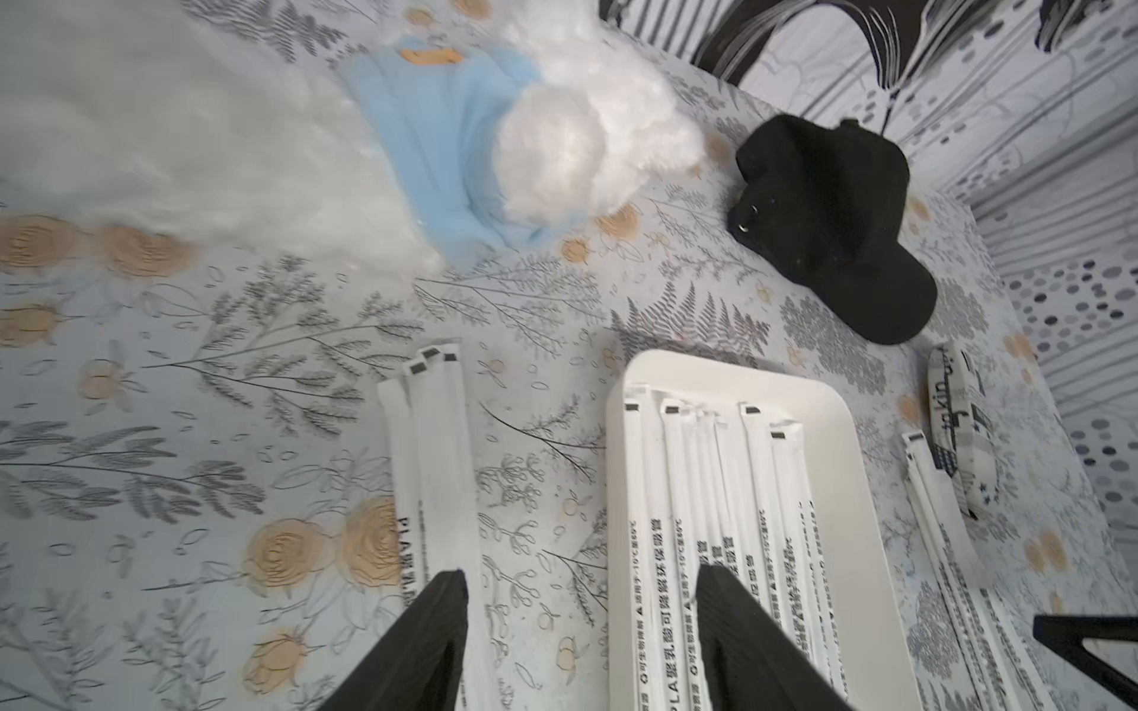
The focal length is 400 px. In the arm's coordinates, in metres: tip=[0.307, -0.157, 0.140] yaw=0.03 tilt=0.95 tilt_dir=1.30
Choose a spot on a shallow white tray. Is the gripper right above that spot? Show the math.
Shallow white tray: pixel (709, 383)
Spot straight below the gripper: (480, 567)
Gap right in the picture ≈ 0.144 m
Gap up in the picture ≈ 0.106 m
Picture right, in the arm's axes = (cos(yaw), sin(yaw)) = (cos(0.03), sin(0.03)) = (1.000, 0.030)
Picture up, in the arm's axes = (-sin(yaw), cos(yaw)) = (-0.030, 1.000)
Move = gap right × picture right + gap up × picture up = 0.144 × (1.000, 0.030) + 0.106 × (-0.030, 1.000) = (0.141, 0.110) m
Target = tip + move = (0.307, -0.157) + (0.141, 0.110) = (0.448, -0.047) m
Distance to move = √(0.141² + 0.110²) = 0.179 m
Lined up (within 0.02 m)? 0.179 ≥ 0.02, so no
